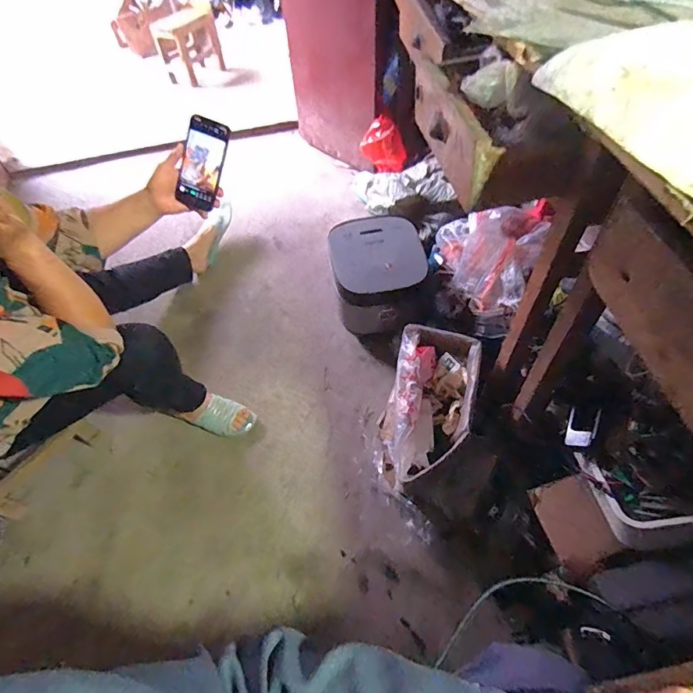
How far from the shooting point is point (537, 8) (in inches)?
25.56

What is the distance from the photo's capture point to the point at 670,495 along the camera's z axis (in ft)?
2.299

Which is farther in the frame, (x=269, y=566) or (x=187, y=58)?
(x=187, y=58)

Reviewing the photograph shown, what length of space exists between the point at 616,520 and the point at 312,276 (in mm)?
1095

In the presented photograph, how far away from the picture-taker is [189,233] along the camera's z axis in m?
1.613

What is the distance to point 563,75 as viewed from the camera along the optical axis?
0.551 metres

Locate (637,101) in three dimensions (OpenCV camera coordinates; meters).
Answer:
(0.330, -0.278, 0.505)

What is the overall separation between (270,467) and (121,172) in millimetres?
1512

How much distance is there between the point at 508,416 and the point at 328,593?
552 mm

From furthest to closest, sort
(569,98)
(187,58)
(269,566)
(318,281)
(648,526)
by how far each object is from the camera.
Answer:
(187,58) → (318,281) → (269,566) → (648,526) → (569,98)

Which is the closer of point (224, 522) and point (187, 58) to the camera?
point (224, 522)

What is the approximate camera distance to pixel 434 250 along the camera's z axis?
1349 mm

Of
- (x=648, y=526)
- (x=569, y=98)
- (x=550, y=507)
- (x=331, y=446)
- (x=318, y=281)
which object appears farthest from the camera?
(x=318, y=281)

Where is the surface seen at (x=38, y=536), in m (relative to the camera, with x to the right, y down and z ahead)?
(-0.725, 0.447, 1.050)

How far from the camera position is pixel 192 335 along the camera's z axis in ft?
4.674

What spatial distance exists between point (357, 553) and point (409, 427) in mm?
316

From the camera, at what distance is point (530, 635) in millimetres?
796

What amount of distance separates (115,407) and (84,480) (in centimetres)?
19.1

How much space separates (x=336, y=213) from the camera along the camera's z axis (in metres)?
1.685

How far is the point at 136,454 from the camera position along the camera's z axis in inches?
45.90

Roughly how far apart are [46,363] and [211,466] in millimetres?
581

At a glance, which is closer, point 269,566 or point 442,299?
point 269,566

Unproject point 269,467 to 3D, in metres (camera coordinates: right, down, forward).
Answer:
(-0.198, 0.311, 1.146)
